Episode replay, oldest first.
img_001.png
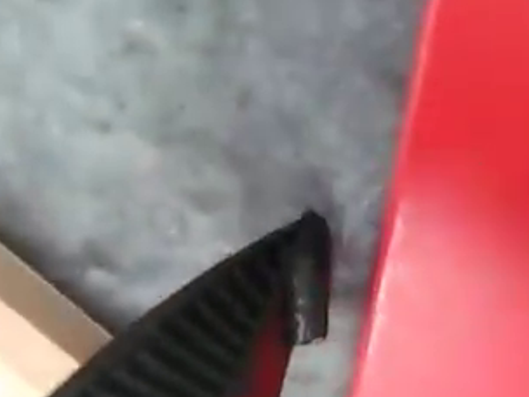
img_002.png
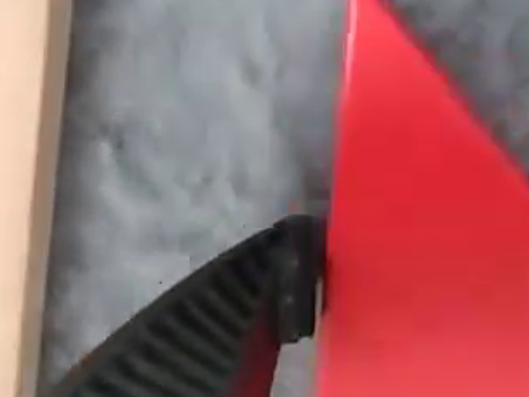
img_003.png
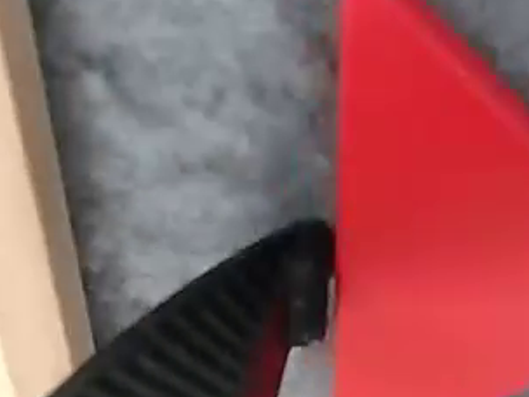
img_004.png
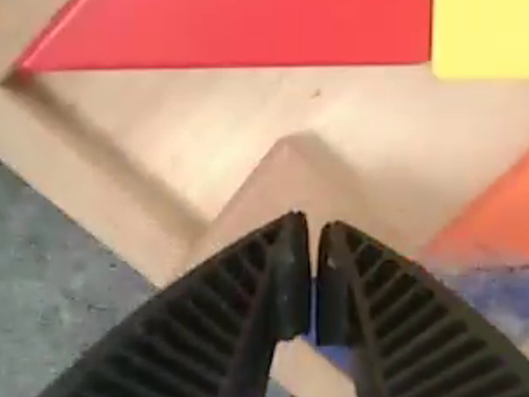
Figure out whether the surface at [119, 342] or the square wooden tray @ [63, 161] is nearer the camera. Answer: The surface at [119, 342]
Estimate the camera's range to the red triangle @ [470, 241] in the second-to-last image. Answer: 109 mm
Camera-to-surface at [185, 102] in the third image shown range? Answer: 109 mm
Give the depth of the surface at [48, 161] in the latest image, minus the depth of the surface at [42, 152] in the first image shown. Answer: 22 mm
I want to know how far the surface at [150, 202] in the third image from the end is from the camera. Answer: 129 mm
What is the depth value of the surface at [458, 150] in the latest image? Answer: 140 mm
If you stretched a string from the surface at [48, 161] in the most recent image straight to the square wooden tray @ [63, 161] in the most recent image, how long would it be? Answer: 3 mm
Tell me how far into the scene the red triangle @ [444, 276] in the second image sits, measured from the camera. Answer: 117 mm
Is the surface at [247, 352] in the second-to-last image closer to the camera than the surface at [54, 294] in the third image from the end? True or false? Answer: True
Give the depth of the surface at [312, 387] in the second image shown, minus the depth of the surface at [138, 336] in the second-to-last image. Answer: 38 mm
